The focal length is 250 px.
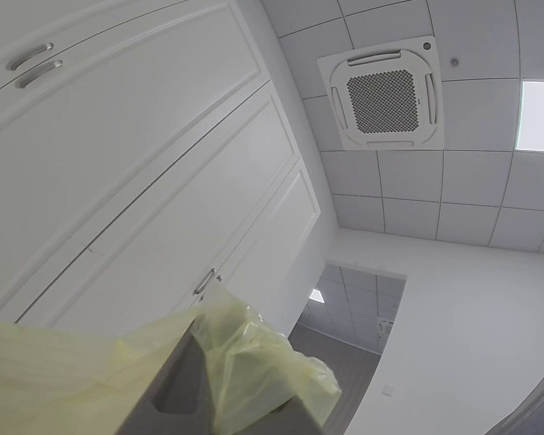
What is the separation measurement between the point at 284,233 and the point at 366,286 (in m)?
3.47

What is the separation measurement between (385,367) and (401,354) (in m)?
0.19

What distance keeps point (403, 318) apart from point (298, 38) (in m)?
2.70

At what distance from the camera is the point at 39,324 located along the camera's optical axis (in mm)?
397

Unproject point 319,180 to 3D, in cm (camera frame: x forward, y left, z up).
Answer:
(269.1, -51.3, 39.6)

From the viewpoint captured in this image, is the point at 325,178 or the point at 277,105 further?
the point at 325,178

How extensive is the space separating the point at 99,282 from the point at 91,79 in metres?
0.50

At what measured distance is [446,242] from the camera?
102.51 inches

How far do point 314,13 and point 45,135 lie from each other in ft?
6.51

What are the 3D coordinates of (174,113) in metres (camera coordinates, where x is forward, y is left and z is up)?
(0.617, 0.265, 0.289)

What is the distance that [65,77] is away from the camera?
367mm

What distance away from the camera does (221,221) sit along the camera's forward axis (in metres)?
0.83

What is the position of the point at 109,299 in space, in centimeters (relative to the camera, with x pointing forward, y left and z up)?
(54.2, 40.6, -22.5)

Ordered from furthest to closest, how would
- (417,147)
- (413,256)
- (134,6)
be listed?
1. (413,256)
2. (417,147)
3. (134,6)

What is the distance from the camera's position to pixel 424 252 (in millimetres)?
2654

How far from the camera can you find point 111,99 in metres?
0.47

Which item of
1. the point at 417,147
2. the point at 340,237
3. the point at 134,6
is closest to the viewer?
the point at 134,6

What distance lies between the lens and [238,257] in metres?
0.93

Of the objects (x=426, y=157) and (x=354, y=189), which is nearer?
(x=426, y=157)

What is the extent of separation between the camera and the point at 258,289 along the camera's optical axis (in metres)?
1.07

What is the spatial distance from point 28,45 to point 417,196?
2875 millimetres

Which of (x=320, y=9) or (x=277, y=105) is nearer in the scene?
(x=277, y=105)

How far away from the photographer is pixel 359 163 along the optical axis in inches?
96.79
